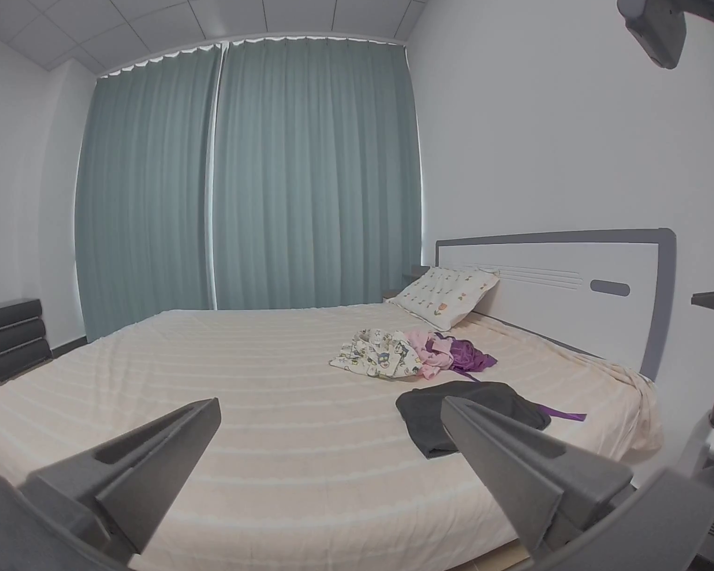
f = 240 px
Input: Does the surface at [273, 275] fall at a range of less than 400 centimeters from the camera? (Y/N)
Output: Y
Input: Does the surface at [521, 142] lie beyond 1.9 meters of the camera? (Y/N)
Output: N
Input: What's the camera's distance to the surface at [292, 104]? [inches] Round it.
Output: The surface at [292, 104] lies at roughly 68 inches from the camera.
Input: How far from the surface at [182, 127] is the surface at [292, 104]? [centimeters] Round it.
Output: A straight line from the surface at [292, 104] to the surface at [182, 127] would be 99 centimeters long.
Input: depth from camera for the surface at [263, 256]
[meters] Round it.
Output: The range from the camera to the surface at [263, 256] is 1.84 meters.
